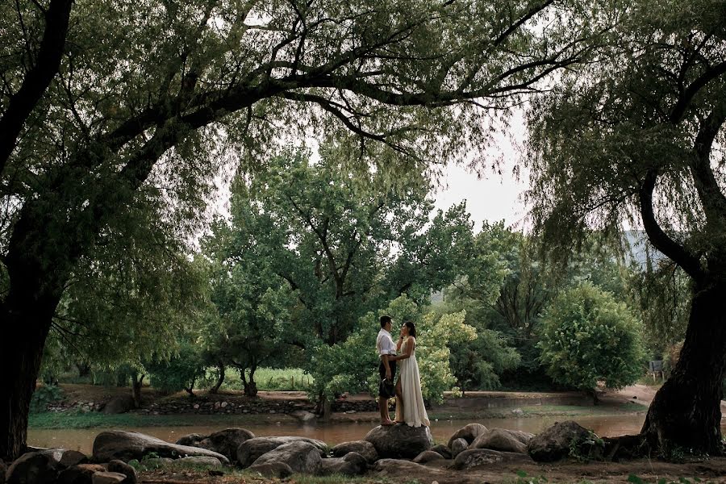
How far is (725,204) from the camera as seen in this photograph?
9.94 metres

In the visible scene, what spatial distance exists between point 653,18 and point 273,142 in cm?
686

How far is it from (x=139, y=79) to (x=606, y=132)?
7.11 metres

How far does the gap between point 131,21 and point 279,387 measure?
2667cm

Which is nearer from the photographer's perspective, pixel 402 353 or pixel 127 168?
pixel 127 168

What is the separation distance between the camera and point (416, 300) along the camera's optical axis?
2495 cm

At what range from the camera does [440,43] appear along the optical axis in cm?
949

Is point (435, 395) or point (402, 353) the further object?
point (435, 395)

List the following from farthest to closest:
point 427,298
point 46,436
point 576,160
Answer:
point 427,298, point 46,436, point 576,160

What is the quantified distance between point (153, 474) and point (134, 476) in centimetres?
84

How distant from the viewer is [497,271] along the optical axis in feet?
83.8

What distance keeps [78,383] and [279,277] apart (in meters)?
12.2

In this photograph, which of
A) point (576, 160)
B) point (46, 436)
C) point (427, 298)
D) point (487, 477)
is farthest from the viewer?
point (427, 298)

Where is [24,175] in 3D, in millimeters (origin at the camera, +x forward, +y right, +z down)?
(8961, -4684, -921)

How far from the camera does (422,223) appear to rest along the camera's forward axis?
25734mm

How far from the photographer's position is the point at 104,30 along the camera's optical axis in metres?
9.35

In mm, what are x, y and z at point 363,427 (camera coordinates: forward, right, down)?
(22312, 14, 6409)

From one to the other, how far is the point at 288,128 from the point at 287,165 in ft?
40.0

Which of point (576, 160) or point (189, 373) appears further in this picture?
point (189, 373)

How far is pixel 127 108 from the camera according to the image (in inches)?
407

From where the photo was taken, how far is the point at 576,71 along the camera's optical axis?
10531 mm

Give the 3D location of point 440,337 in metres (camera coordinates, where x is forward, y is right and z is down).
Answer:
(22.61, 2.69, 3.34)

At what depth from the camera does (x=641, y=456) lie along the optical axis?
9734 mm
